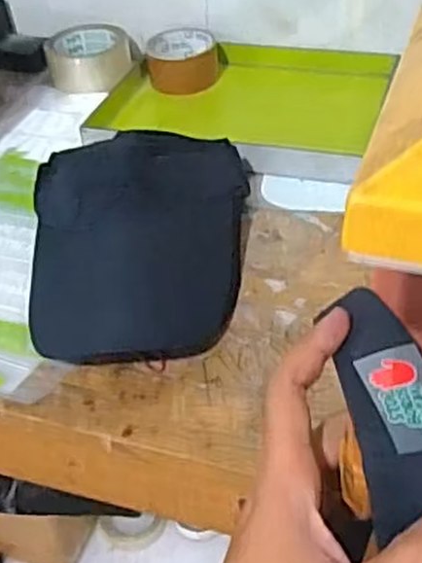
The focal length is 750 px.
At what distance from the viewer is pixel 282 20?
0.834 meters

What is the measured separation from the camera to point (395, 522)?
29.8 cm

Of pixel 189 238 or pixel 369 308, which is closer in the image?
pixel 369 308

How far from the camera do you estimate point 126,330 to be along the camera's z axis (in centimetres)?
57.0

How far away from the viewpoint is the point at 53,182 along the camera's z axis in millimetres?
643

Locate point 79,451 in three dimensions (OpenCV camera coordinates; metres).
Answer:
(-0.100, 0.128, 0.587)

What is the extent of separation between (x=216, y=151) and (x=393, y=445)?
1.234 feet

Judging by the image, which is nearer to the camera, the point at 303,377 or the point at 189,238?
the point at 303,377

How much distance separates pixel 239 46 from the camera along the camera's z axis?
872mm

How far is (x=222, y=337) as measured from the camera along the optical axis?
0.574m

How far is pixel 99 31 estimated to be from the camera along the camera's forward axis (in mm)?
913

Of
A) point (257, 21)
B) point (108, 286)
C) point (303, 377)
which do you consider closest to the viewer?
point (303, 377)

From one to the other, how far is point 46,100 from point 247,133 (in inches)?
9.61

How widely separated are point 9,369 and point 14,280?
103 millimetres

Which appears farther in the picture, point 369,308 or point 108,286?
point 108,286

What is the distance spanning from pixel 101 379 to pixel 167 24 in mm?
501

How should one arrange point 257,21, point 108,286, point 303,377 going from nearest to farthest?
point 303,377 < point 108,286 < point 257,21

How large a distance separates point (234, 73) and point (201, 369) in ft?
1.499

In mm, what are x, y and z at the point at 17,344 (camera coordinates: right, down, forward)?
(-147, 47, 581)

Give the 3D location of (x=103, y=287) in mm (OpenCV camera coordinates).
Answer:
(-81, 4, 572)

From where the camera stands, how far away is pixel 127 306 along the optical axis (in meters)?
0.571

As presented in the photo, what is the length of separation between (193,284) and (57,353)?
0.373ft

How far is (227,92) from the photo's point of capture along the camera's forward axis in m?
0.890
